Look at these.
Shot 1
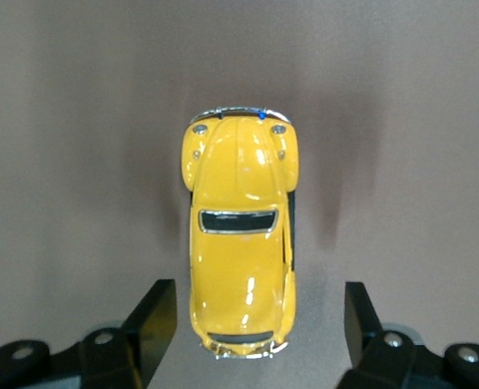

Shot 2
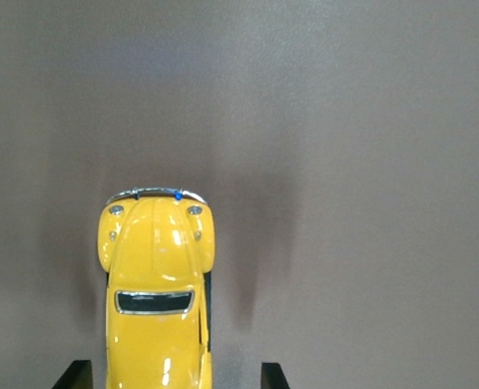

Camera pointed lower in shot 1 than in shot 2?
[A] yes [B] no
[A]
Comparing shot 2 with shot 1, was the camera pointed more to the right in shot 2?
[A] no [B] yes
[B]
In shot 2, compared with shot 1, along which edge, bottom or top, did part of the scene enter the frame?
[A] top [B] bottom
[A]
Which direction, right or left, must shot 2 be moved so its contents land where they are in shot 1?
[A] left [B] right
[B]
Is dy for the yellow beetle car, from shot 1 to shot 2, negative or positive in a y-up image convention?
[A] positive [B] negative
[B]
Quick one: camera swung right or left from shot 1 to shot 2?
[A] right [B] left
[A]
